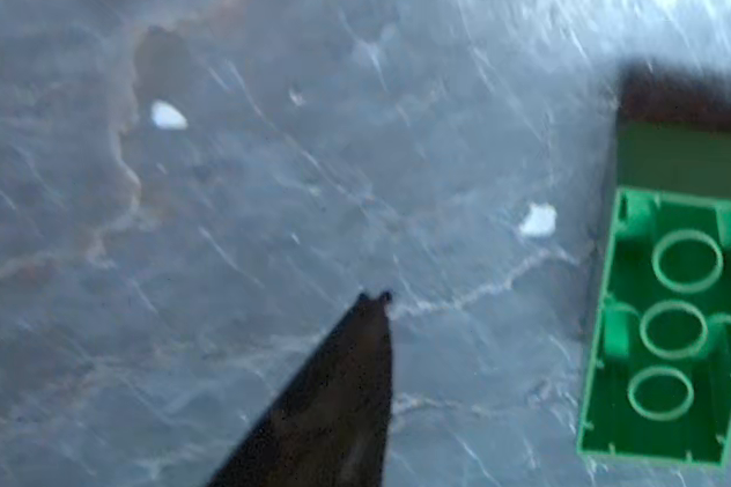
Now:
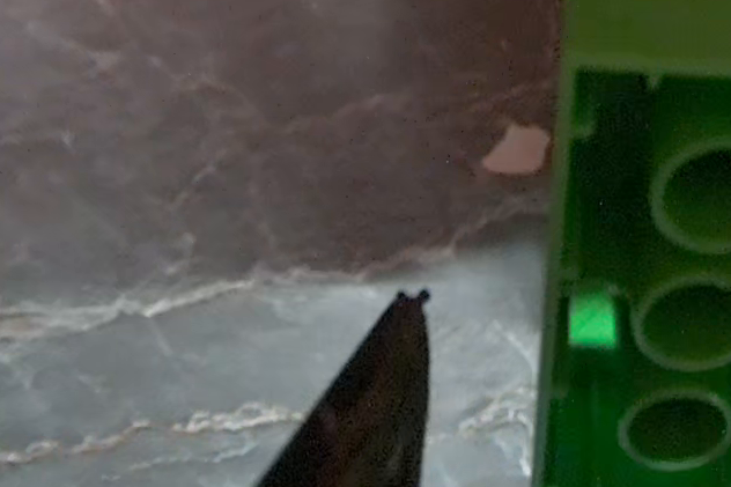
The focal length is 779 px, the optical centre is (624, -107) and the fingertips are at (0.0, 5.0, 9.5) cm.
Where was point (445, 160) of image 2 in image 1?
[499, 229]
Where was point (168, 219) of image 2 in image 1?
[348, 278]
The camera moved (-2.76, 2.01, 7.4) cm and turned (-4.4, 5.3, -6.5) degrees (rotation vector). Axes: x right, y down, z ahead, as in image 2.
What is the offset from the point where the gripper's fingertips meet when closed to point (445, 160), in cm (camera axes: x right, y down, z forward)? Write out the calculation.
In image 1: (499, 229)
Lens distortion: small
Without the rotation = (499, 229) rotated by (4.4, -5.3, 6.5) degrees = (395, 147)
Parallax in x = 395 - 445 = -50 px
Pixels from centre = 395 - 624 = -229 px
Depth = (focal length × move right - pixels from centre × move ahead) / parallax = (779 × (-2.76) - (-229) × 7.4) / (-50) = (-2150.04 - (-1694.6)) / (-50) = -455.44 / (-50) = 9.1 cm
Right of the camera ≈ -2.1 cm
Down from the camera ≈ 3.0 cm
From the fingertips = (right, down, depth) - fingertips = (-2.1, 3.0, 9.1) - (0.0, 5.0, 9.5) = (-2.1, -2.0, -0.4) cm
Between the fingers? no
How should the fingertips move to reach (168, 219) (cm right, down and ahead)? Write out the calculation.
In image 1: (348, 278)
Lens distortion: small
Without the rotation = (348, 278) rotated by (4.4, -5.3, 6.5) degrees = (235, 182)
Parallax in x = 235 - 168 = 67 px
Pixels from centre = 235 - 624 = -389 px
Depth = (focal length × move right - pixels from centre × move ahead) / parallax = (779 × (-2.76) - (-389) × 7.4) / 67 = (-2150.04 - (-2878.6)) / 67 = 728.56 / 67 = 10.9 cm
Right of the camera ≈ -6.4 cm
Down from the camera ≈ 4.3 cm
From the fingertips = (right, down, depth) - fingertips = (-6.4, 4.3, 10.9) - (0.0, 5.0, 9.5) = (-6.4, -0.7, 1.4) cm
Between the fingers? no
